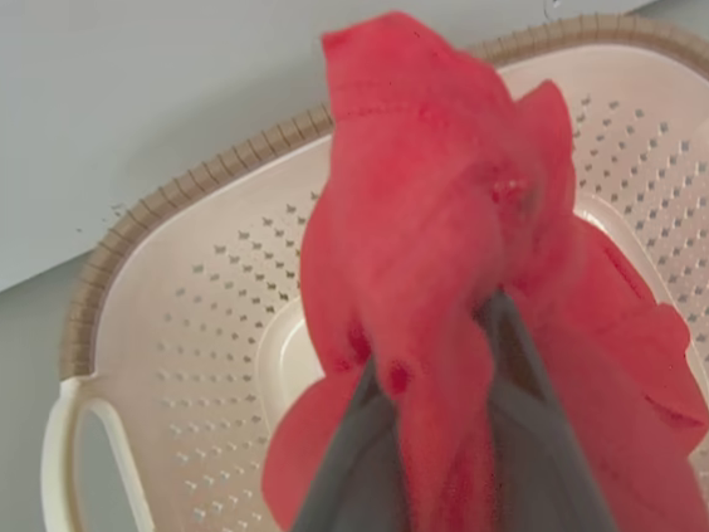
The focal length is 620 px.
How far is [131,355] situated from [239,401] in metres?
0.08

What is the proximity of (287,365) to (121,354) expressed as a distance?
0.12 m

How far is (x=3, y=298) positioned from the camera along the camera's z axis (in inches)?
17.33

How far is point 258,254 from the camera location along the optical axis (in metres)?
0.33

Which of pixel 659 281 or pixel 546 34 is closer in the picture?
pixel 546 34

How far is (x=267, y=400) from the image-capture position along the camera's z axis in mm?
368

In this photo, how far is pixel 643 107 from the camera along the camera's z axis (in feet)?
0.88

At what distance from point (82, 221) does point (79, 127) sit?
0.09m

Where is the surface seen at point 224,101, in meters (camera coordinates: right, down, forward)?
(-0.058, -0.075, 0.299)

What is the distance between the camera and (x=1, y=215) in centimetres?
32.7

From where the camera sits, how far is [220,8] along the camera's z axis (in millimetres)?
242

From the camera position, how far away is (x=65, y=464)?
0.768 feet

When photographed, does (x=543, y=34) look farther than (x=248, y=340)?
No

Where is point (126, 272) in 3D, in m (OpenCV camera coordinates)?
(-0.091, 0.003, 0.272)

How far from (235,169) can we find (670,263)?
0.23m

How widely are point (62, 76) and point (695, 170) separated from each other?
270 millimetres

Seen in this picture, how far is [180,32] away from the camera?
247 millimetres

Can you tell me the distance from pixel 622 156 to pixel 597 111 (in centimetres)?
3.9

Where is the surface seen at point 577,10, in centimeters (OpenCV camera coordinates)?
(12.3, -14.3, 33.0)

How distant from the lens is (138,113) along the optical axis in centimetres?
28.8

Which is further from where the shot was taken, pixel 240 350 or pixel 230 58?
pixel 240 350
